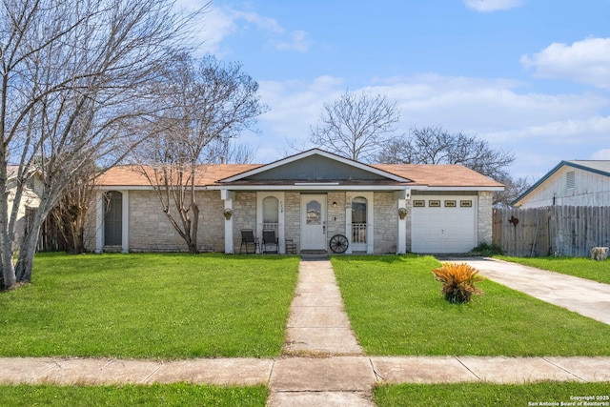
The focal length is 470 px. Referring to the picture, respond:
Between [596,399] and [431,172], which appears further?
[431,172]

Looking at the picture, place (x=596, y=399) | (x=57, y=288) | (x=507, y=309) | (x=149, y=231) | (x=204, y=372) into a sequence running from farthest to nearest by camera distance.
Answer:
(x=149, y=231) → (x=57, y=288) → (x=507, y=309) → (x=204, y=372) → (x=596, y=399)

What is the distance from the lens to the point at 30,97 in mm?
8922

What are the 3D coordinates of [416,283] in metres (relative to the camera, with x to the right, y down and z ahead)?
(2.34, 1.69, 9.94)

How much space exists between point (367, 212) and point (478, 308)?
946cm

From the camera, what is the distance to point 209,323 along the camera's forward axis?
661 cm

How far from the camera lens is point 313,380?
461 cm

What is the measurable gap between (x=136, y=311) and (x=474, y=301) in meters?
5.60

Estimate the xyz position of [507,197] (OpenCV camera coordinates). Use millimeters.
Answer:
(16262, -459, 37781)

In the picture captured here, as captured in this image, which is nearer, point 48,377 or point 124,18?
point 48,377

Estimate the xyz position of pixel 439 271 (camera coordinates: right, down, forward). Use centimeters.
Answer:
(236, 118, 823)

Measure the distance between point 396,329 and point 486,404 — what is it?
2.41 metres

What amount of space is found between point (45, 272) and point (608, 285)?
43.6ft

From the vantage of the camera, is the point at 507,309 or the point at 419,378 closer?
the point at 419,378

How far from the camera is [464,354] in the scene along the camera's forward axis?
5.36 m

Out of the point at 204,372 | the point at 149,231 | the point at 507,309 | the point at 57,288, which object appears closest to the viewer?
the point at 204,372

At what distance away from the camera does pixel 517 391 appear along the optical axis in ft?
13.9

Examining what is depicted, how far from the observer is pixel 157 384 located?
4.45 metres

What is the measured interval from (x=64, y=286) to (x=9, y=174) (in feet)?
9.69

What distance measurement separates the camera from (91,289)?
30.7 feet

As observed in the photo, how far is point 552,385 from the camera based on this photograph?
172 inches

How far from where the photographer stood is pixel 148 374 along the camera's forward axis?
478 cm

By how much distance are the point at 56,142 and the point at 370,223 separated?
10632mm
